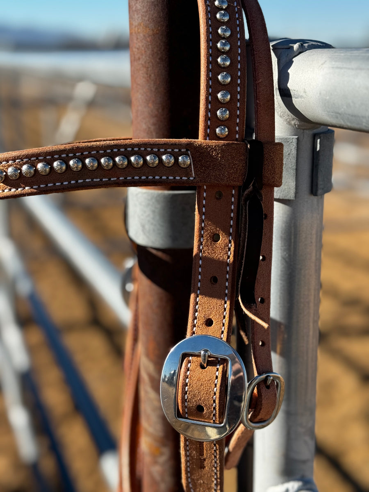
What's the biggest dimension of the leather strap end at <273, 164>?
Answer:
1.1 inches
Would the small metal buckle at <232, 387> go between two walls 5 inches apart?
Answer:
yes
